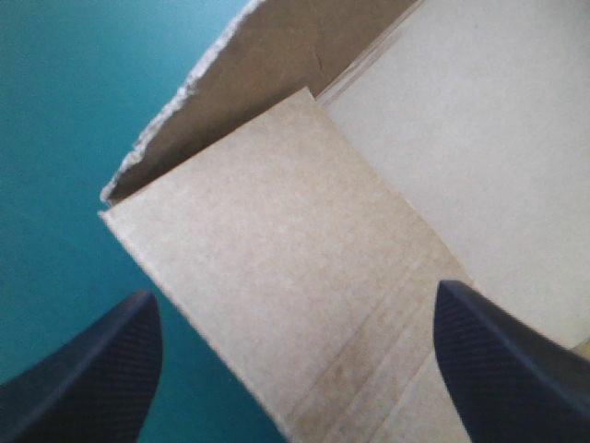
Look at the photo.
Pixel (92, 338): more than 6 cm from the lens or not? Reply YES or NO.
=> YES.
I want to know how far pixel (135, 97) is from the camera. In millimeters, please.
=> About 246 mm.
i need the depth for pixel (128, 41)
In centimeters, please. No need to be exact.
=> About 24 cm.
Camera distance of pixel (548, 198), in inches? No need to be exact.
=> About 9 in.
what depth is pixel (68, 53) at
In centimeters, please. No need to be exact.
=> About 25 cm.
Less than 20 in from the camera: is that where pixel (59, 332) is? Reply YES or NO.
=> YES.
